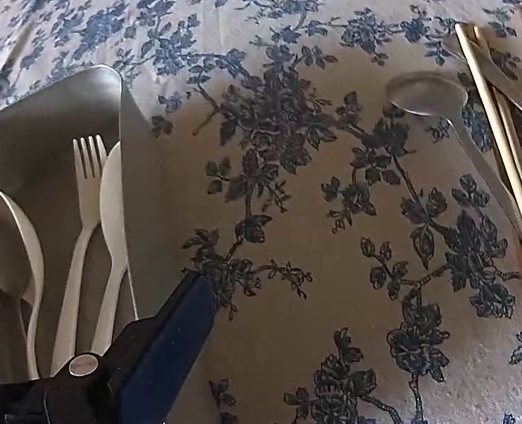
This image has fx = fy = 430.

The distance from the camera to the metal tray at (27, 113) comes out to 22.1 centimetres.
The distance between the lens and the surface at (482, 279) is 16.3 centimetres.
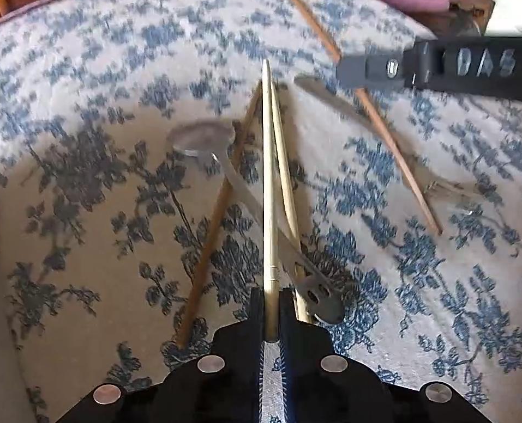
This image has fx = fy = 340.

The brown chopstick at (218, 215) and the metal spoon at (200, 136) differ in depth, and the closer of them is the brown chopstick.
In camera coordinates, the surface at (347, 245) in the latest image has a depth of 17.5 centimetres.
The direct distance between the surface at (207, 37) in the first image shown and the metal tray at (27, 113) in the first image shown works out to 13.7 centimetres.
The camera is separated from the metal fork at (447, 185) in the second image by 20.7 centimetres.
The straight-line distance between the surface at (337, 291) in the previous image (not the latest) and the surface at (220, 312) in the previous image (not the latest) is 5.2 centimetres.
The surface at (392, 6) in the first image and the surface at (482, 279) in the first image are 20.0 centimetres apart.
